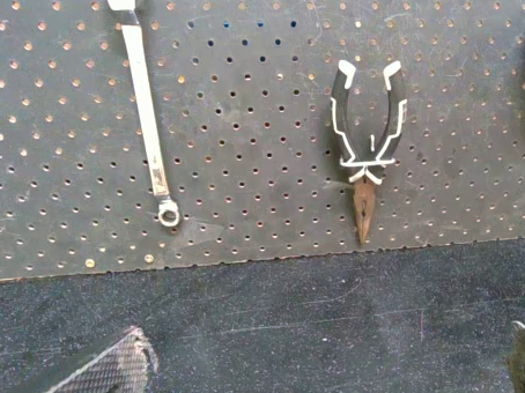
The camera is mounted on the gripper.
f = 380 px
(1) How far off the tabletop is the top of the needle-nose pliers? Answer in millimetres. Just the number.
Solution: 177
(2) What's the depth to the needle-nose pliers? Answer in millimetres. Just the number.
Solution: 337
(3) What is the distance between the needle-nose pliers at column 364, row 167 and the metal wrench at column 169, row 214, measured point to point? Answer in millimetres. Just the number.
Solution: 182
